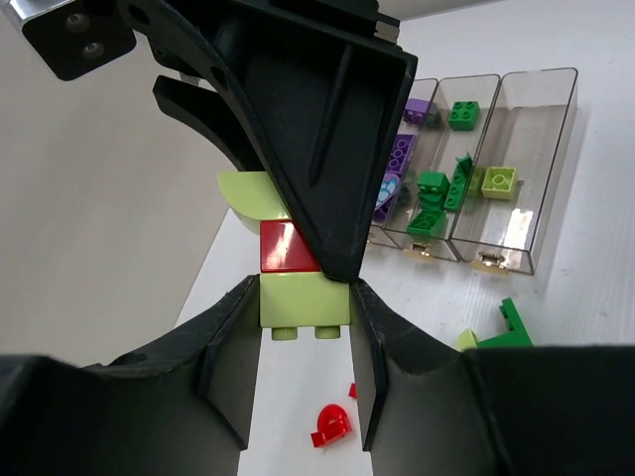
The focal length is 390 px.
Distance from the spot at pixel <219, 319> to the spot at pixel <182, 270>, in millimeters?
The distance is about 600 mm.
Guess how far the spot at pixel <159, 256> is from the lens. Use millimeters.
Somewhere near 621 mm.
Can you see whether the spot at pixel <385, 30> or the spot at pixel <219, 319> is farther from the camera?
I'd go with the spot at pixel <385, 30>.
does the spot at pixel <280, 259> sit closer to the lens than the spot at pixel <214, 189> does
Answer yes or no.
Yes.
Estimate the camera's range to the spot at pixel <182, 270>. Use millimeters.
Approximately 661 mm.
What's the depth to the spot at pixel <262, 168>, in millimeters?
175 mm or so.
